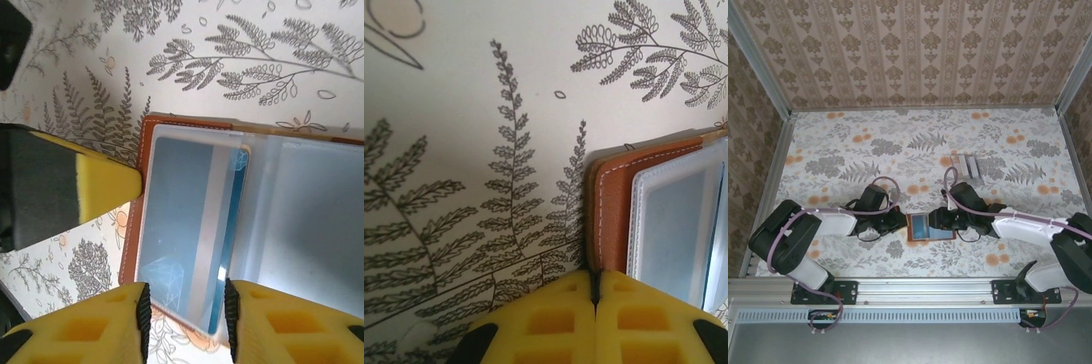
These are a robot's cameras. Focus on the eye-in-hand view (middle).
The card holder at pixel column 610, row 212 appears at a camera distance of 9 cm.
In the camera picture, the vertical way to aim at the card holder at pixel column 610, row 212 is up.
